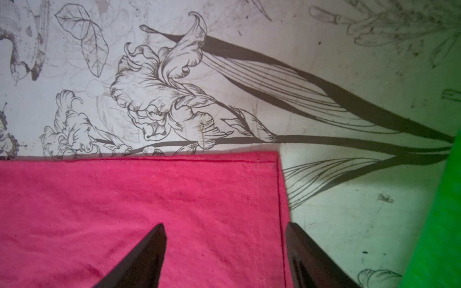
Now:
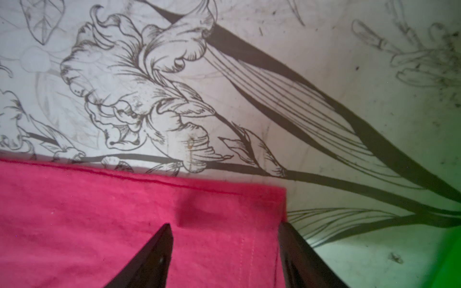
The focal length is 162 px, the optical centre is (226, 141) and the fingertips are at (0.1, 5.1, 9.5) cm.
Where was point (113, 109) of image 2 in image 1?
[146, 111]
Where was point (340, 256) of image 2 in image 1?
[334, 202]
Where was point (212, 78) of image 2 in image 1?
[210, 75]
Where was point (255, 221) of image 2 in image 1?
[257, 181]
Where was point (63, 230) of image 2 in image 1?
[124, 205]
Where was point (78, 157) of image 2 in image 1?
[128, 151]
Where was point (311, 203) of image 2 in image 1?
[301, 159]
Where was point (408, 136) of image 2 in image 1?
[375, 89]
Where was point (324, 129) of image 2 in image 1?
[301, 97]
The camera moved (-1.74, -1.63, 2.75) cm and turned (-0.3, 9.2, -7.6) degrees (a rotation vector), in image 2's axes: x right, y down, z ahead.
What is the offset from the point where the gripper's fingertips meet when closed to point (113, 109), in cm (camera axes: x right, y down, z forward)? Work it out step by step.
Same point in image 1: (146, 111)
Lens distortion: small, but non-square pixels can throw off triangulation
Estimated depth ≈ 9.8 cm
Right of the camera = (x - centre x) * depth / focal length = (113 - 226) * 9.8 / 162 = -6.8 cm
Down from the camera = (y - centre y) * depth / focal length = (109 - 141) * 9.8 / 162 = -1.9 cm
Offset = (right, down, depth) - fingertips = (-6.8, -1.9, 9.8) - (0.1, 5.1, 9.5) = (-6.9, -7.0, 0.3) cm
Between the fingers? no
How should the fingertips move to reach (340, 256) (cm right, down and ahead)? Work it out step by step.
Same point in image 1: (334, 202)
Lens distortion: small
Corrected for the turn = (334, 202) rotated by (0.3, -9.2, 7.6) degrees = (292, 207)
Disparity in y = 207 - 256 = -49 px
Pixels from centre = 207 - 141 = 66 px
Depth = (focal length * move down - pixels from centre * move ahead) / disparity = (162 * (-1.63) - 66 * 2.75) / (-49) = (-264.06 - 181.5) / (-49) = -445.56 / (-49) = 9.1 cm
Right of the camera ≈ 6.4 cm
Down from the camera ≈ 6.0 cm
Offset = (right, down, depth) - fingertips = (6.4, 6.0, 9.1) - (0.1, 5.1, 9.5) = (6.3, 0.9, -0.4) cm
Between the fingers? no
